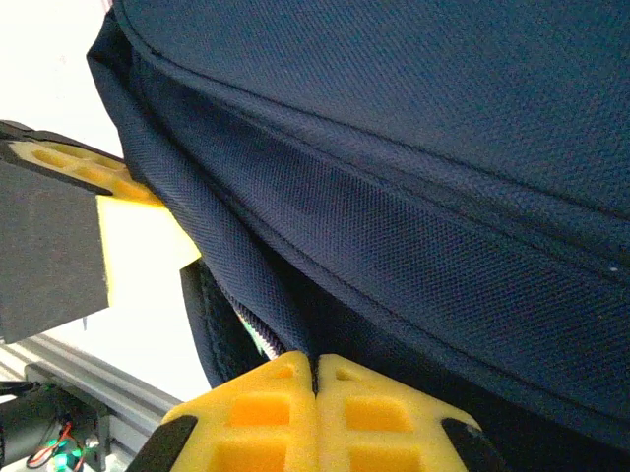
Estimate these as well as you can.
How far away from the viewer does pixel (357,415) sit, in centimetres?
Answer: 7.1 cm
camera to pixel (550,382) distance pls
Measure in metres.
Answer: 0.068 m
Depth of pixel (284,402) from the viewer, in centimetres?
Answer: 7.1 cm
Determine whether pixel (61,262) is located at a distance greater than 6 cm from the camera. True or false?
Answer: true
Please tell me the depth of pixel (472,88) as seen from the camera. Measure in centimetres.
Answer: 6.6 cm
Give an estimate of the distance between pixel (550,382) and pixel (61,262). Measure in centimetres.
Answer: 12.2 cm
